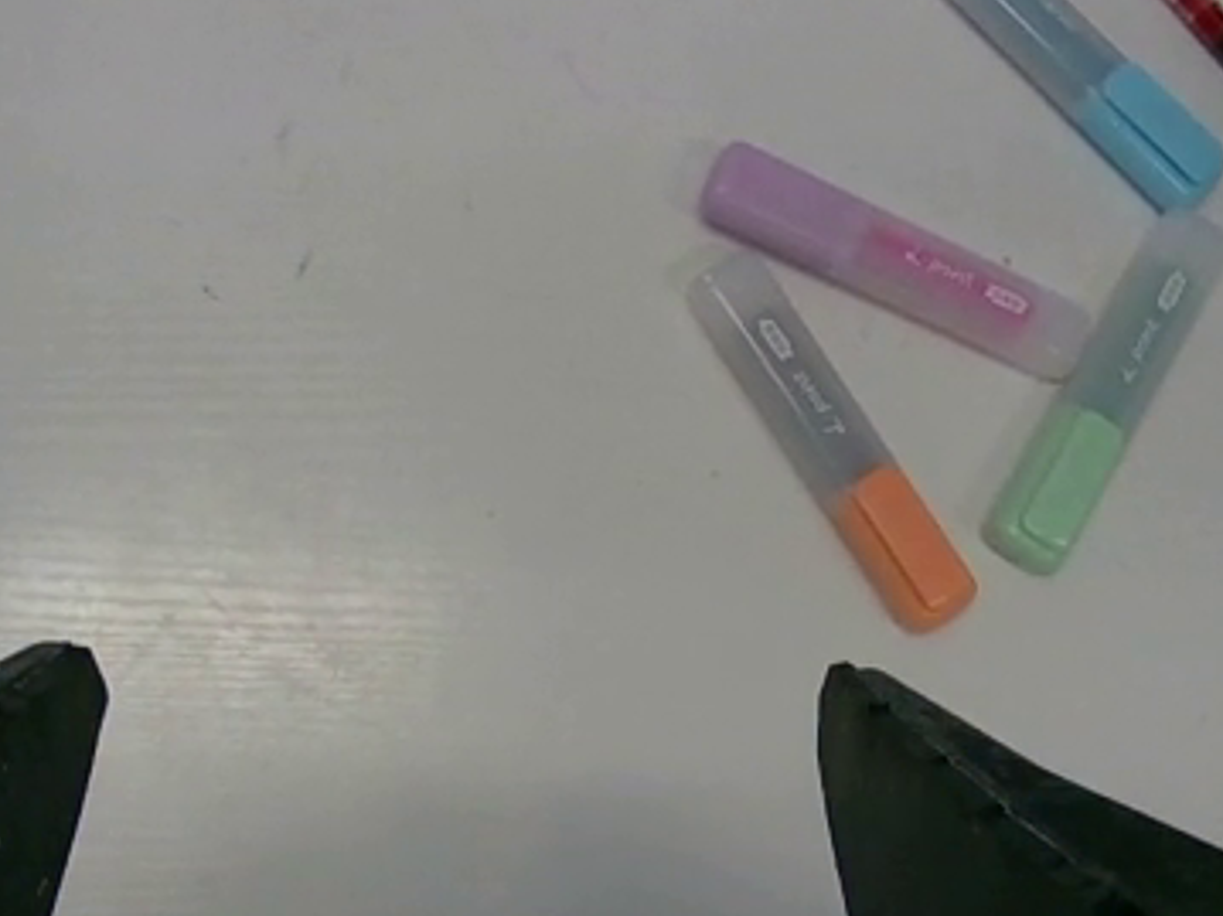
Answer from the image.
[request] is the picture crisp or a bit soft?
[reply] a bit soft and blurry
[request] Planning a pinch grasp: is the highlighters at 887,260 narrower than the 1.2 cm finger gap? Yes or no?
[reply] No
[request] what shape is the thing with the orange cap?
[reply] it's long and flattish with rounded ends.
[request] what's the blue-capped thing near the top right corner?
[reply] a highlighter
